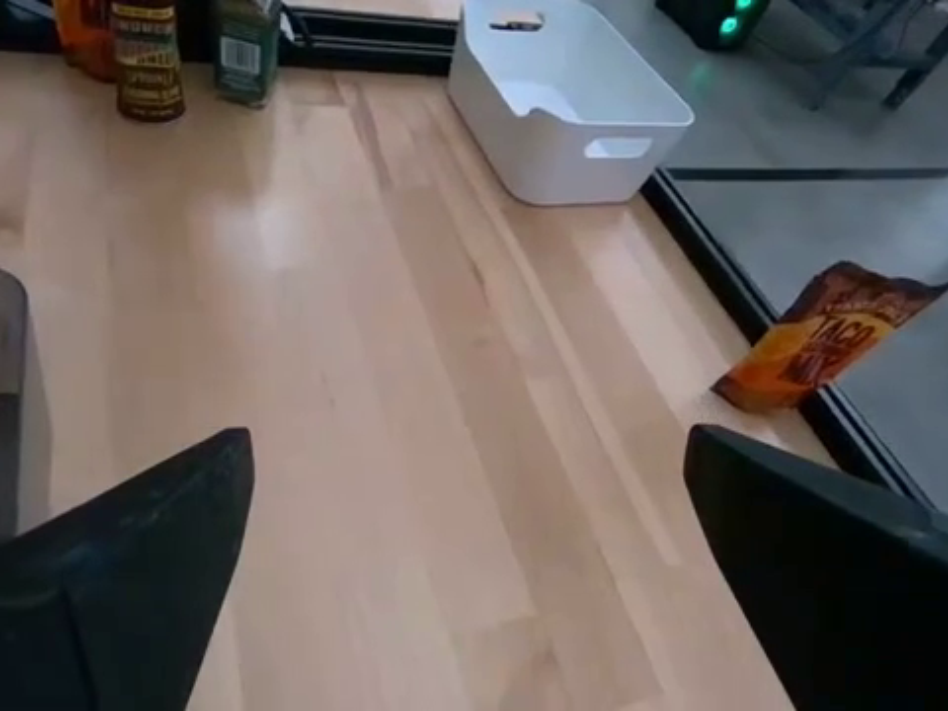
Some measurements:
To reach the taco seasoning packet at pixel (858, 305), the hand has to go right.
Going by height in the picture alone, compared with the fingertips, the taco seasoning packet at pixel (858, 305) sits higher.
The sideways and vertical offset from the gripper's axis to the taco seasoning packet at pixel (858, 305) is 24.5 centimeters right and 4.4 centimeters down.
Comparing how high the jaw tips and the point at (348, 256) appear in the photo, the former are lower.
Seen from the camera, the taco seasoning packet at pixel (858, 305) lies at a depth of 35.4 centimeters.
